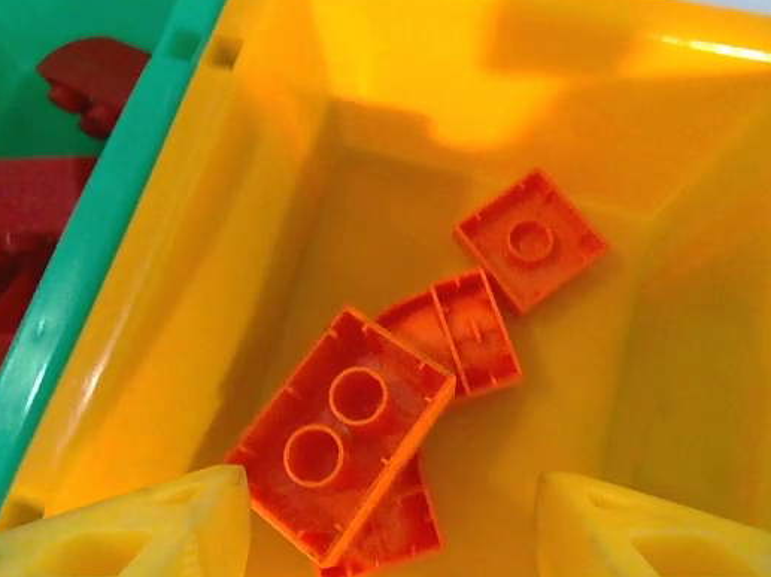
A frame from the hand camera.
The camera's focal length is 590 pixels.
Looking at the orange lego near (531,239), you'd find the gripper off to the left in this shot.
the on-screen vertical direction for getting the orange lego near (531,239) to the yellow-orange bin near (379,85) is up
direction to move the yellow-orange bin near (379,85) to reach the orange lego near (531,239), left or right: right
